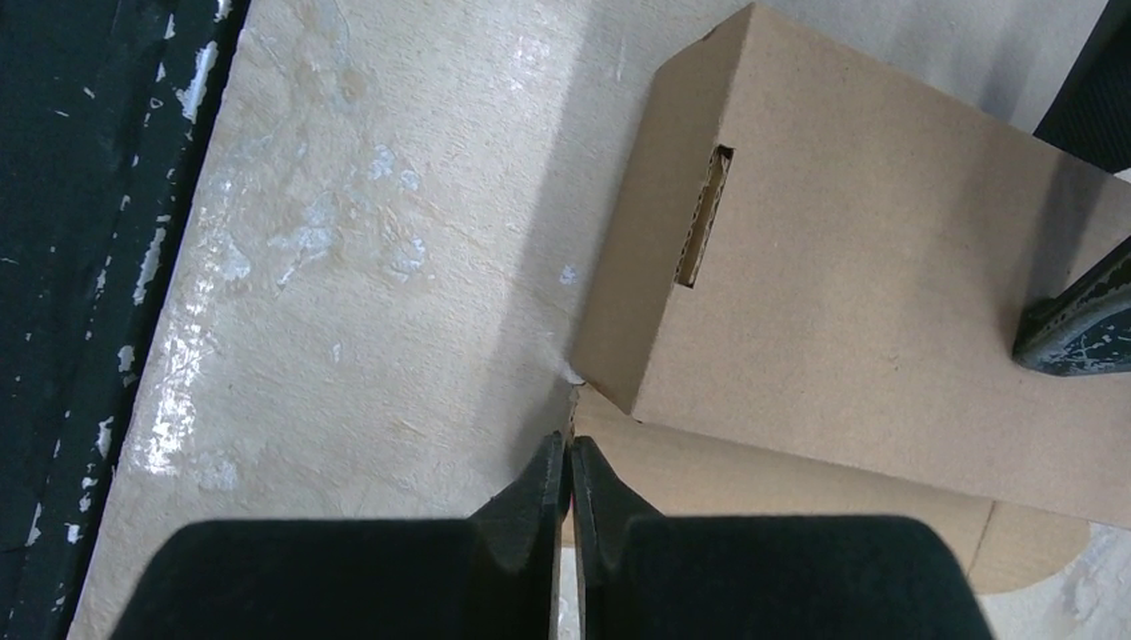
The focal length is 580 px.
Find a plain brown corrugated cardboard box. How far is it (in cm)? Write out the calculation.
Position in the image: (908, 219)
Edges: (846, 464), (932, 89)
Span in the image = sqrt((932 - 846)^2 + (464 - 89)^2) = 385 px
Physical span ≈ 9.0 cm
Distance from the camera = focal length * physical span / span in the image = 580 * 9.0 / 385 = 13.6 cm
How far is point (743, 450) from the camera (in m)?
0.181
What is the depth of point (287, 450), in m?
0.157
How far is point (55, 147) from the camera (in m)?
0.130
